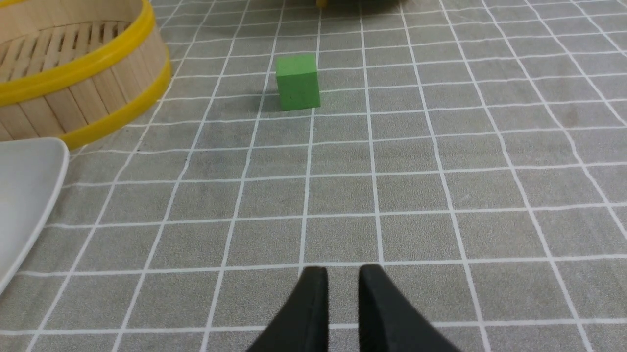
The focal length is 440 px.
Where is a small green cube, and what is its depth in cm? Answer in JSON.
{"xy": [297, 70], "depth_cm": 37.3}
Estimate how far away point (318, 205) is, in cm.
30.3
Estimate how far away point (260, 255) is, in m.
0.274
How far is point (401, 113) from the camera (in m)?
0.373
